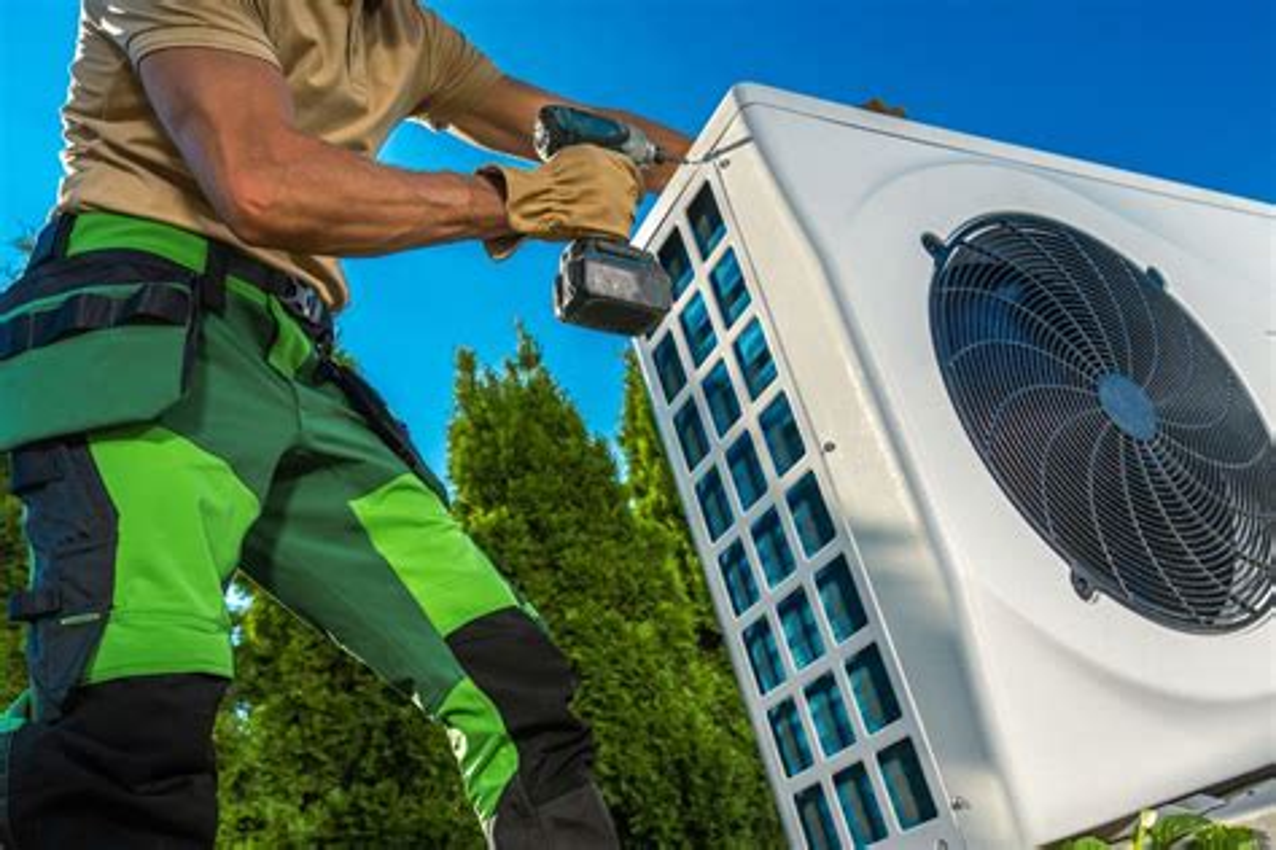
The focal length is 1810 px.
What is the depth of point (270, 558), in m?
1.75
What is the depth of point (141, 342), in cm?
154.8
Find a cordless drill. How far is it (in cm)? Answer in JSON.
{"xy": [598, 259], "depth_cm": 171.8}
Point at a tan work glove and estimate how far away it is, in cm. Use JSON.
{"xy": [566, 197], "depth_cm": 172.2}
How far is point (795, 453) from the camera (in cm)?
221.7
